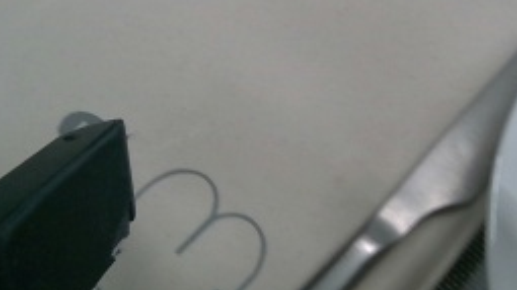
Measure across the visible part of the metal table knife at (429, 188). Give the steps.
True size ~ 1.7 cm
Edges: (412, 172), (451, 207)
Size in the image = sqrt((451 - 412)**2 + (207 - 172)**2) = 52 px
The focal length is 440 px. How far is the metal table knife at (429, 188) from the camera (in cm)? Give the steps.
Distance from the camera = focal length * true size / size in the image = 440 * 1.7 / 52 = 14.4 cm
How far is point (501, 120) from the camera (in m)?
0.155
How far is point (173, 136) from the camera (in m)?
0.155
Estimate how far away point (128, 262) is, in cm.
13.8
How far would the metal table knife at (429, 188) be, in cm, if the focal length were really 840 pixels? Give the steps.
Distance from the camera = focal length * true size / size in the image = 840 * 1.7 / 52 = 27.5 cm
